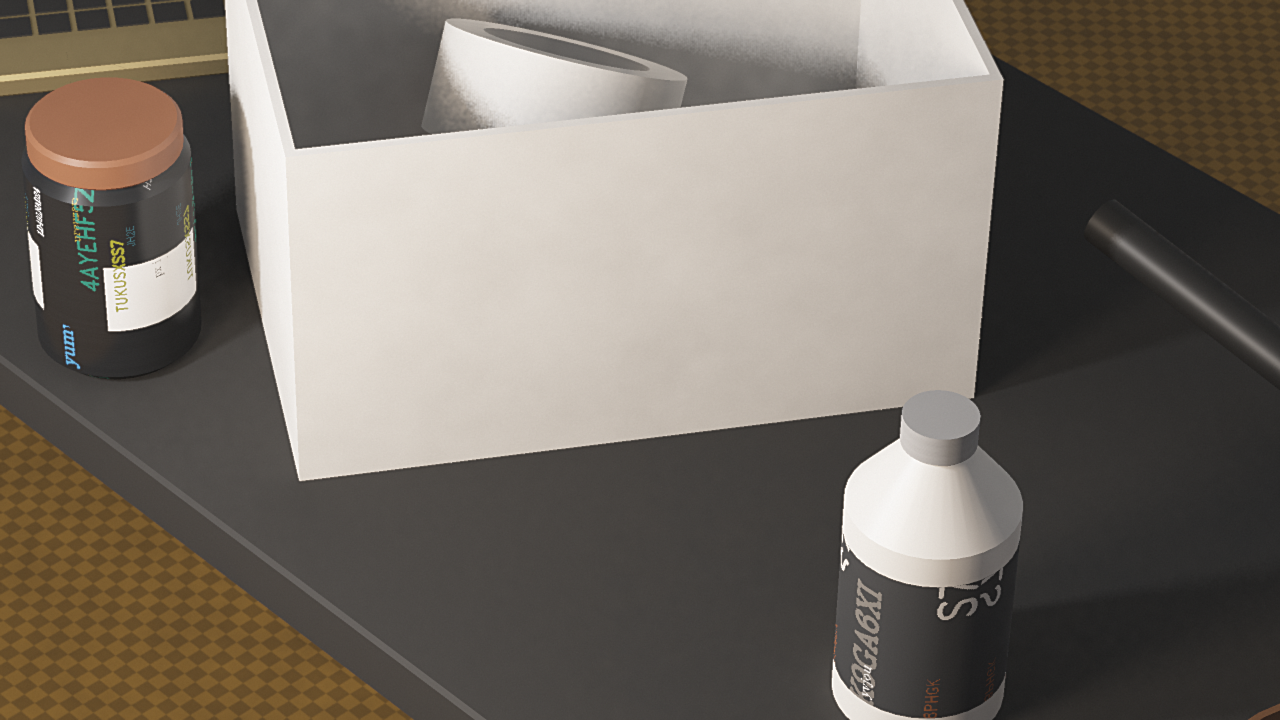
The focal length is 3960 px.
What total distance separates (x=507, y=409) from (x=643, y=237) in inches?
4.01

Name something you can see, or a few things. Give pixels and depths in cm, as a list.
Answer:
- bottle [927,572]: 152.0 cm

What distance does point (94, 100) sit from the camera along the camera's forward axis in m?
1.709

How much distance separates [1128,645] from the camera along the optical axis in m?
1.626

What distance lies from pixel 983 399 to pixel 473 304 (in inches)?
9.56

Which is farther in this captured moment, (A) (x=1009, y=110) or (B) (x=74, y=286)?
(A) (x=1009, y=110)

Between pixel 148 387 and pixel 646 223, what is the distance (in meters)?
0.248

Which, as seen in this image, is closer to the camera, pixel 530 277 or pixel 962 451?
pixel 962 451

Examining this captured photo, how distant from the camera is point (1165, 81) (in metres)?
3.095

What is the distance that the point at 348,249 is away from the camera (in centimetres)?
162.6

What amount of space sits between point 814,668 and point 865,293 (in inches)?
7.07

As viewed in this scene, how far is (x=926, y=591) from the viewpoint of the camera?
5.007ft

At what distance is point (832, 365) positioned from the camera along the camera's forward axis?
1721 millimetres

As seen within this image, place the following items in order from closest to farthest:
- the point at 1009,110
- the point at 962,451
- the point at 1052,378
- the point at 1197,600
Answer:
the point at 962,451, the point at 1197,600, the point at 1052,378, the point at 1009,110

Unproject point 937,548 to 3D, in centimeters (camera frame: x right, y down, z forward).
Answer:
(11.4, 7.2, 151.6)

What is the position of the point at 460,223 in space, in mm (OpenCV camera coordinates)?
(-74, -56, 1631)

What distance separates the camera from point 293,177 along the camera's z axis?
1598 millimetres

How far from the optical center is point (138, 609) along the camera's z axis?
259.2 cm
